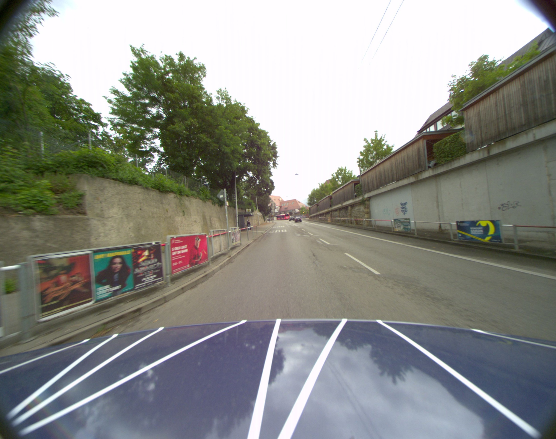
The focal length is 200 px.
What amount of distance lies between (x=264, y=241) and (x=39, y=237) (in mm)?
11662

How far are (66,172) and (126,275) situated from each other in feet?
20.4

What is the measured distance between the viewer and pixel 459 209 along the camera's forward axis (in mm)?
10858

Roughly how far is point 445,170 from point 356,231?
876 centimetres

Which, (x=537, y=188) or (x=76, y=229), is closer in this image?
(x=76, y=229)

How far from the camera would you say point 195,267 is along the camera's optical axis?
18.3 feet

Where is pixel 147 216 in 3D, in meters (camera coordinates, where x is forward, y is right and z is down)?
(9.43, -6.36, -0.23)

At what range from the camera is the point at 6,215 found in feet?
15.8

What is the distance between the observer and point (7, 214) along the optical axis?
192 inches

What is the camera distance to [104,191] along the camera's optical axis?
7303mm

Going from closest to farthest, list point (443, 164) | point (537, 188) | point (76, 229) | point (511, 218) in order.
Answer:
point (76, 229)
point (537, 188)
point (511, 218)
point (443, 164)

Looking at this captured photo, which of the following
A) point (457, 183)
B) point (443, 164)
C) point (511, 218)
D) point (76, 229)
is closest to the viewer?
point (76, 229)

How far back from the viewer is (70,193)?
21.4ft

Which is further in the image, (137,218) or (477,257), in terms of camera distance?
(137,218)

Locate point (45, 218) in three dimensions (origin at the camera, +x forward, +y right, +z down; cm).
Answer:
(540, -646, -9)

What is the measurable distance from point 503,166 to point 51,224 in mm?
16676

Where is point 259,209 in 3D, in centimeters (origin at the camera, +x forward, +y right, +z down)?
(6153, -631, -372)

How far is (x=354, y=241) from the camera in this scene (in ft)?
40.7

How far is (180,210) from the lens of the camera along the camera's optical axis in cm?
1234

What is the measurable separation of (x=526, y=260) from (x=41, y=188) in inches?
599

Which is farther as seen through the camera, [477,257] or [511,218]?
[511,218]

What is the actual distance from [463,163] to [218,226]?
18.5 metres

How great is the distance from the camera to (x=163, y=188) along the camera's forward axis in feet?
36.3
